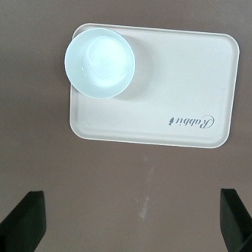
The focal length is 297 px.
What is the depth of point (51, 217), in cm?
61.5
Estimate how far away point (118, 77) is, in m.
0.540
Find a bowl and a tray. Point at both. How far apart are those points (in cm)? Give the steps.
Bowl: pixel (100, 63), depth ≈ 54.1 cm
Tray: pixel (204, 95), depth ≈ 56.4 cm
Offset in the image plane ≈ 20.2 cm
Depth offset = 56.4 - 54.1 = 2.3 cm
Straight-line distance = sqrt(offset in the image plane^2 + depth offset^2) = sqrt(20.2^2 + 2.3^2) = 20.3 cm
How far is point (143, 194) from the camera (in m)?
0.604
